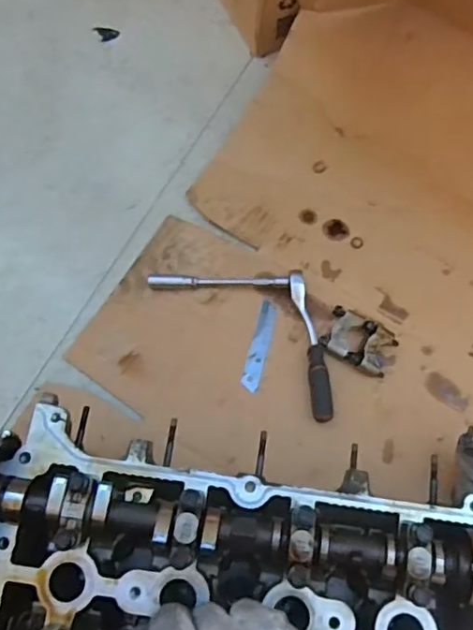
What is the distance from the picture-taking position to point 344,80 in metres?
0.671

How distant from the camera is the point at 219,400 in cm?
56.2

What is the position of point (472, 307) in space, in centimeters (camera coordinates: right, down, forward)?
(24.1, -0.8, 59.4)

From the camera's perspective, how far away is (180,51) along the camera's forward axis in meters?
0.739

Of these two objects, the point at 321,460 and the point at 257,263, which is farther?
the point at 257,263

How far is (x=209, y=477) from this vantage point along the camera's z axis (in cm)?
42.0

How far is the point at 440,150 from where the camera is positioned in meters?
0.652

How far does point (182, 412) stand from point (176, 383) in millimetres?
29

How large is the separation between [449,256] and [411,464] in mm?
222

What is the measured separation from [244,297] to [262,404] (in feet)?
0.375

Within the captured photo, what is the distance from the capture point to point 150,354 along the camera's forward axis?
0.574m

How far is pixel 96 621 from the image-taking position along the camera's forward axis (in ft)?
1.311

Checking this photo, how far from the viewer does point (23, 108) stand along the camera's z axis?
739 mm

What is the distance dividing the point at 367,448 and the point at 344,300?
0.496 ft

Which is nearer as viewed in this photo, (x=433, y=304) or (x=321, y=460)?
(x=321, y=460)

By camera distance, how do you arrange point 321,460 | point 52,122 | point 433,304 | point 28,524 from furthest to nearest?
point 52,122
point 433,304
point 321,460
point 28,524

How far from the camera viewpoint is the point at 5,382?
0.579 meters

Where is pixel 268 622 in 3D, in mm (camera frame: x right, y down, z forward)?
(18, 171, 327)

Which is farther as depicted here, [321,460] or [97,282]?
[97,282]

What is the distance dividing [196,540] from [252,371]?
8.54 inches

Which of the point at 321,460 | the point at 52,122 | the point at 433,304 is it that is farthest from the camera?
the point at 52,122

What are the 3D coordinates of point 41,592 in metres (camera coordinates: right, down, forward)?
(-0.130, 0.186, 0.397)

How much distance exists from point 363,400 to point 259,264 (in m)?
0.175
